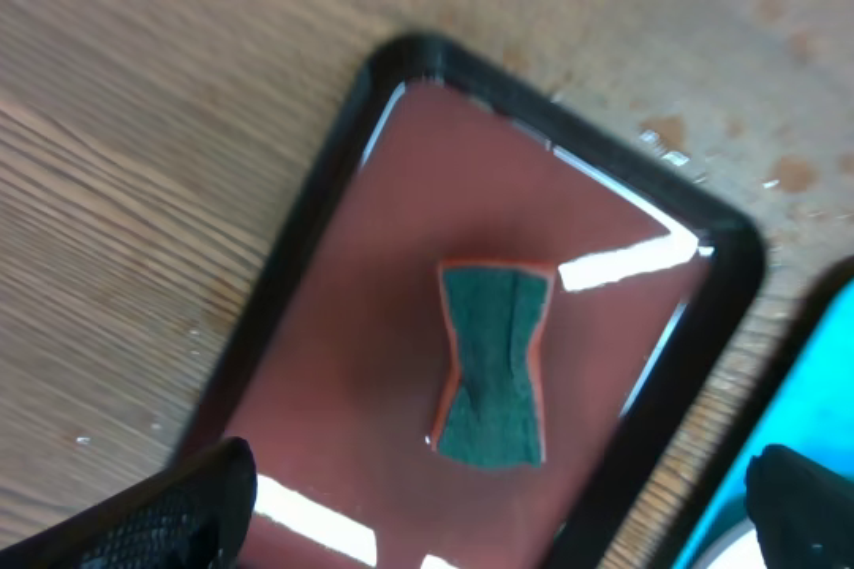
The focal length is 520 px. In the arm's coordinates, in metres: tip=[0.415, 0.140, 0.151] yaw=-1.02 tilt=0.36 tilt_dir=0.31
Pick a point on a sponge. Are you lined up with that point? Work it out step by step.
Sponge: pixel (495, 367)
Going straight down, the gripper lands at: (476, 331)
Error right in the image ≈ 0.008 m
Error up in the image ≈ -0.016 m
Image right, in the arm's axes = (cos(yaw), sin(yaw)) = (cos(-1.02), sin(-1.02)) = (0.523, -0.852)
Image up, in the arm's axes = (-sin(yaw), cos(yaw)) = (0.852, 0.523)
Move = error right · image right + error up · image up = 0.008 · (0.523, -0.852) + (-0.016) · (0.852, 0.523) = (-0.009, -0.015) m
New position = tip + move = (0.415, 0.140) + (-0.009, -0.015) = (0.406, 0.125) m
Length of the move = √((-0.009)² + (-0.015)²) = 0.017 m
Lined up (within 0.02 m)? 0.017 < 0.02, so yes
